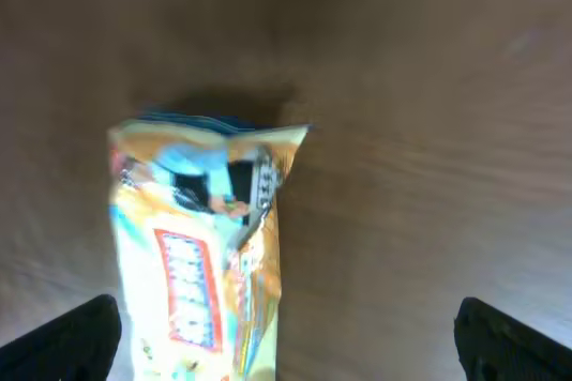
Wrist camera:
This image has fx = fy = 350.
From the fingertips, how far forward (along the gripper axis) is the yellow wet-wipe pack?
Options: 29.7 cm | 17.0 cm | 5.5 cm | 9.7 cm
9.7 cm
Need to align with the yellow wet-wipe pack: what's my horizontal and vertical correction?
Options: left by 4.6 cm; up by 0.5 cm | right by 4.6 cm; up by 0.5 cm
left by 4.6 cm; up by 0.5 cm
